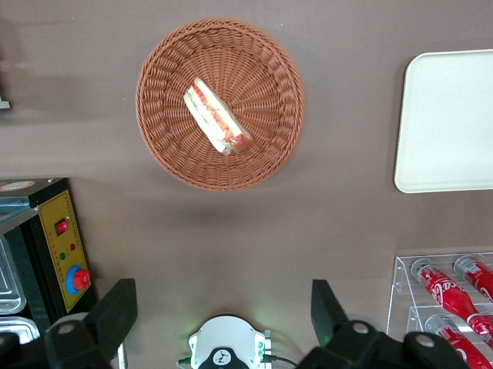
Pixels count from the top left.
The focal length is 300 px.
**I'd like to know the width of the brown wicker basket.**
28.9 cm

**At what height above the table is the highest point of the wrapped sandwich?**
12.3 cm

